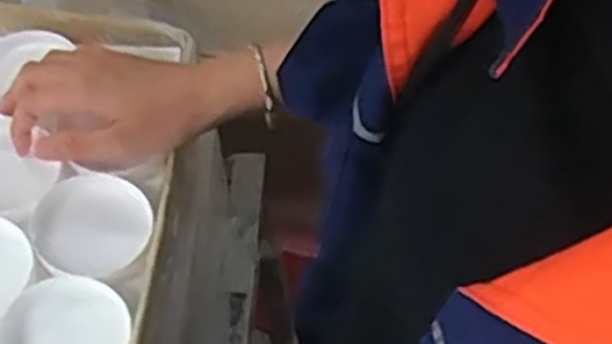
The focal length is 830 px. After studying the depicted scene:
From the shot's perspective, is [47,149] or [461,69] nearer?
[461,69]

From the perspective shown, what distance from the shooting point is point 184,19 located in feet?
4.566

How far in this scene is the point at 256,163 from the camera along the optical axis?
792 mm

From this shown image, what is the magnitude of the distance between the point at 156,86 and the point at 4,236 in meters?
0.139

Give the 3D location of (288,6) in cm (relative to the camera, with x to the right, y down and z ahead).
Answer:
(-2.4, -23.9, 123.0)

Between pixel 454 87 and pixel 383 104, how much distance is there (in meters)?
0.039

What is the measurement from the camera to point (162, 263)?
0.524m

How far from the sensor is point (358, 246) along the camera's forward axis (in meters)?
0.380

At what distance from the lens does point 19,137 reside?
1.897 feet

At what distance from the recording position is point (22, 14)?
0.631 meters

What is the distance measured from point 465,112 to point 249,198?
492 mm

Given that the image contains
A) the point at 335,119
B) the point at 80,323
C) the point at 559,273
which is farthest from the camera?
the point at 80,323

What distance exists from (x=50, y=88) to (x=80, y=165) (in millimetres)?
57

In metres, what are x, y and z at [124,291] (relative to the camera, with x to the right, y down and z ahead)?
(-0.119, 0.078, 0.545)

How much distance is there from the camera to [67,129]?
1.891 ft

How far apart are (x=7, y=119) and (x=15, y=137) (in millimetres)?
26

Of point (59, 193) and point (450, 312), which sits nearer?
point (450, 312)

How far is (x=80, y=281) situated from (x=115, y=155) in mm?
87

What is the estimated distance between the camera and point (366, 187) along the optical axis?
36.6 centimetres

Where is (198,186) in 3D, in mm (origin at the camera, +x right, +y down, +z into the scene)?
(-77, 11, 600)

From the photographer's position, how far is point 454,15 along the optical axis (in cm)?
28.1

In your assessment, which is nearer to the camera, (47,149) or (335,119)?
(335,119)

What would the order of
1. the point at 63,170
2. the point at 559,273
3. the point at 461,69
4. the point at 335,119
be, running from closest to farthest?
1. the point at 559,273
2. the point at 461,69
3. the point at 335,119
4. the point at 63,170
